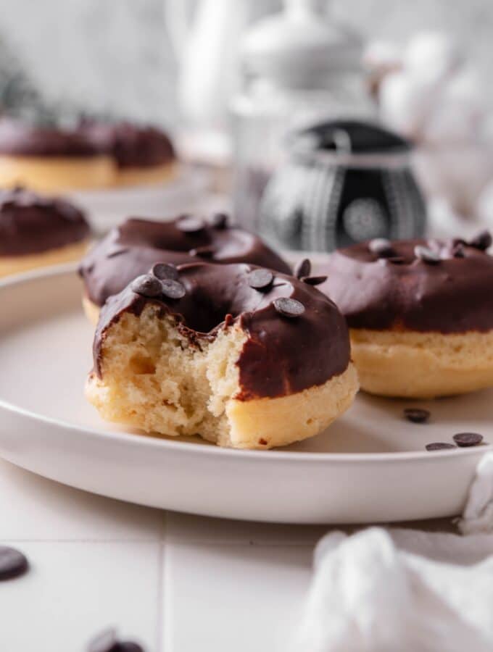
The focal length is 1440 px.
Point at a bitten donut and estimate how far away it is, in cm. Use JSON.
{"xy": [221, 356], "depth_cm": 43.2}
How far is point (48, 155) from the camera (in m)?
0.776
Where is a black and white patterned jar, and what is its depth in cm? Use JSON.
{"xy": [343, 190], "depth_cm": 66.9}
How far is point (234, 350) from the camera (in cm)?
42.8
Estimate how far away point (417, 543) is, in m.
0.410
